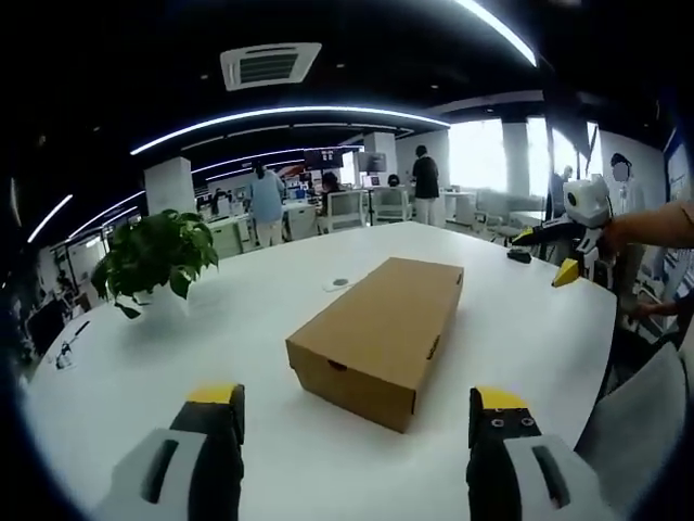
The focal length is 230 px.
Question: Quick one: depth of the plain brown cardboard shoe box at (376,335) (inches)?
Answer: Looks like 9.7 inches.

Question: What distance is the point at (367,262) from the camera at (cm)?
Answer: I'd estimate 71.9 centimeters.

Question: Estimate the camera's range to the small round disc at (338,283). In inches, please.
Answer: Roughly 23.4 inches from the viewpoint.

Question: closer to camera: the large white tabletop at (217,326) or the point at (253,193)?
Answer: That's the large white tabletop at (217,326).

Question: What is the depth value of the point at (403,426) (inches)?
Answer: The depth is 8.1 inches.

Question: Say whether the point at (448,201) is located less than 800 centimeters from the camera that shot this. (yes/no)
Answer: yes

